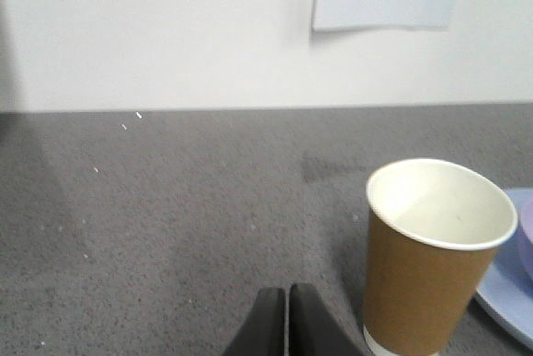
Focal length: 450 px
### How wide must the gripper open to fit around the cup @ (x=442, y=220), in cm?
7.1 cm

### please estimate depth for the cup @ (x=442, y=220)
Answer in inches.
12.6 in from the camera.

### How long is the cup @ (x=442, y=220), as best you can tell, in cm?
Somewhere around 14.1 cm.

